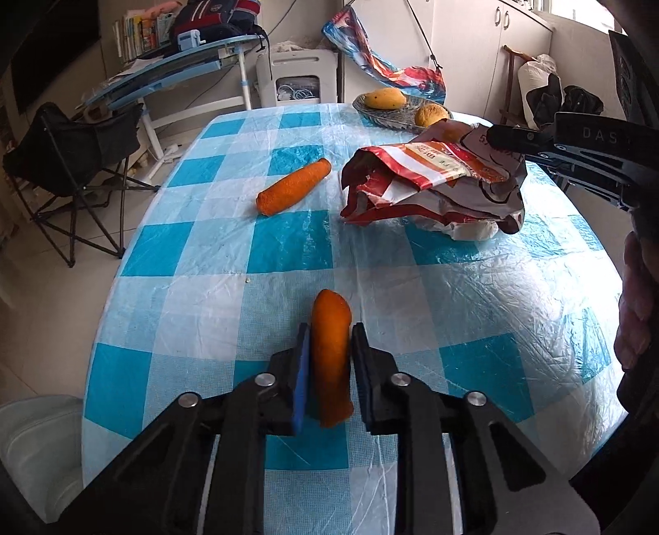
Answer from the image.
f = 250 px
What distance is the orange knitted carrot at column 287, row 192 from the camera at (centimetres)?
18.0 centimetres.

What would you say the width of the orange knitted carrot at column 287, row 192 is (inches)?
0.9 inches.

